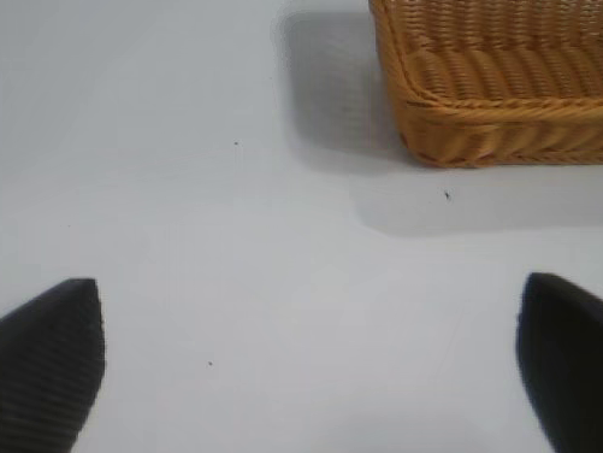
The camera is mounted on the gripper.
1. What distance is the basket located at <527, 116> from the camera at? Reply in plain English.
The scene depth at the basket located at <527, 116> is 0.396 m.
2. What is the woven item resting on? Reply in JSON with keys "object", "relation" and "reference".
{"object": "woven basket", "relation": "on", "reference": "white surface"}
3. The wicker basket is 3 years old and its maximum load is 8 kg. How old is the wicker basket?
The wicker basket is 3 years old.
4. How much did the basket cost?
The photo can't show what the basket cost.
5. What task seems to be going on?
Unclear; perhaps reaching toward a basket
